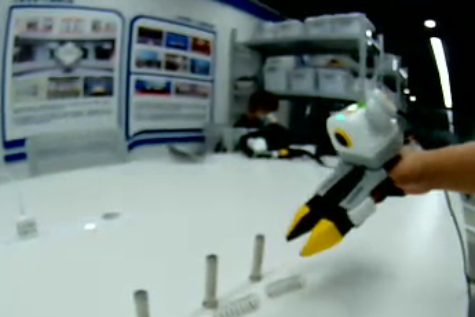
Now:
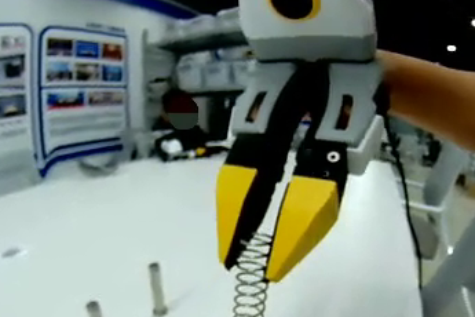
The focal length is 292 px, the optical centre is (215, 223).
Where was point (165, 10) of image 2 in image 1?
[254, 11]
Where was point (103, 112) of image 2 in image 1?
[189, 103]
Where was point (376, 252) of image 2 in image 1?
[435, 263]
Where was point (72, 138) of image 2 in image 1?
[157, 124]
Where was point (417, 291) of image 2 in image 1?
[466, 300]
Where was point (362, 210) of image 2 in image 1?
[428, 226]
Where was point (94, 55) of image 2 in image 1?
[183, 48]
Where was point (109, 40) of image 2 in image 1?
[198, 35]
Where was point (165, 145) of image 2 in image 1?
[251, 142]
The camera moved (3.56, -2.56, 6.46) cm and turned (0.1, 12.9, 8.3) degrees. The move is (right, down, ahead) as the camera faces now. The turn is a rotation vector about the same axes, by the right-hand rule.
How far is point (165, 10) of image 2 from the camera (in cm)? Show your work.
Same point in image 1: (254, 11)
Lens distortion: too large to triangulate
Depth by eye ≈ 259.8 cm
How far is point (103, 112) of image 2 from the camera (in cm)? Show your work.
Same point in image 1: (189, 103)
Lens distortion: too large to triangulate
Depth by eye ≈ 234.3 cm
